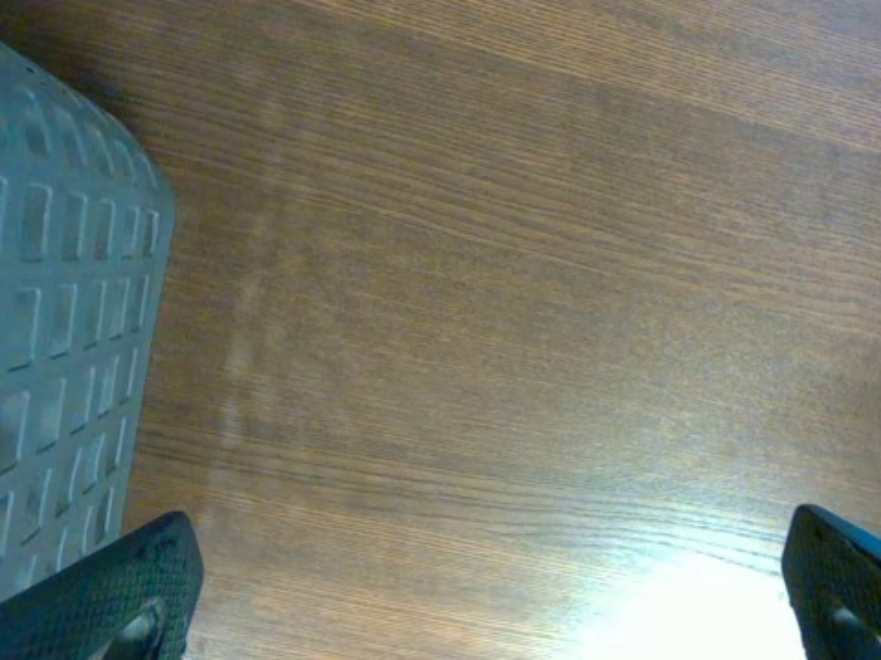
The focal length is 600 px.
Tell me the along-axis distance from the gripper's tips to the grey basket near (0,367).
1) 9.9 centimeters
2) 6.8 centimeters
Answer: 1
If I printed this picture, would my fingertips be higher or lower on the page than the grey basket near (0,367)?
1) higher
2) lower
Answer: 2
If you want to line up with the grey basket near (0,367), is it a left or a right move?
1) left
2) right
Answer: 1
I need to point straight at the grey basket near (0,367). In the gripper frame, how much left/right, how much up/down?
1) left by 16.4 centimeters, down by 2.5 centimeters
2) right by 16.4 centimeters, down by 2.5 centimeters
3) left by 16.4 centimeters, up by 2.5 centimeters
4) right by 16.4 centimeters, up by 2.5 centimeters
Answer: 1
